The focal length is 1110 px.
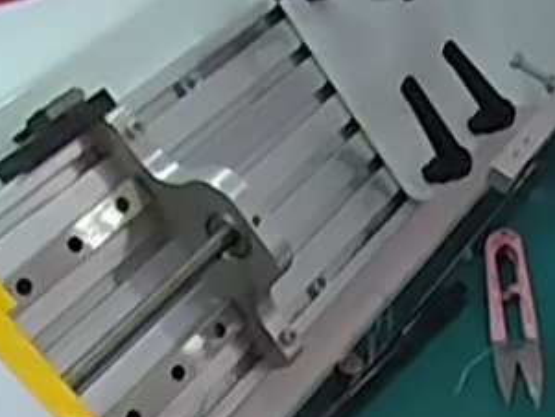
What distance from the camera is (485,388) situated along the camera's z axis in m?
0.488

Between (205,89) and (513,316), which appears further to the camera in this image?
(513,316)

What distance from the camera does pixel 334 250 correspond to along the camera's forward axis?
491 millimetres

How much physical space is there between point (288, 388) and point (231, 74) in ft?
0.450

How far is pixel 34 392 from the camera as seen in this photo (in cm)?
35.4

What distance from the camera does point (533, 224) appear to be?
22.16 inches

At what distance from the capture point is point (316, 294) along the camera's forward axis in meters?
0.476

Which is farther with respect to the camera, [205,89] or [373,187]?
[373,187]

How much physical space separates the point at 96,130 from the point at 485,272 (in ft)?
0.695

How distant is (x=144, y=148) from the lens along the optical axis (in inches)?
16.40

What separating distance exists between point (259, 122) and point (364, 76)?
0.178 ft

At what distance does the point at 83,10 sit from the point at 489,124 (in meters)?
0.192

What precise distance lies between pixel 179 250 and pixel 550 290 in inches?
7.83

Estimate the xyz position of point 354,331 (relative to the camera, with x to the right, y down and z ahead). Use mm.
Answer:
(35, 56, 502)

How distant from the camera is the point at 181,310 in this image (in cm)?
43.4

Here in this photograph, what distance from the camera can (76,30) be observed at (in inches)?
18.26

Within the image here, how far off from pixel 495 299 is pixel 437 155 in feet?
0.261

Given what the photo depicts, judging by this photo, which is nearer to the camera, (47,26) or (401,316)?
(47,26)

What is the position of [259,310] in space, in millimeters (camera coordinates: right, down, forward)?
(-7, 40, 433)

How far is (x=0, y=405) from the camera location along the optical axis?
347 mm

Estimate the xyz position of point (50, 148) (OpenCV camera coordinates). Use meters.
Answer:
(-0.079, -0.021, 0.404)
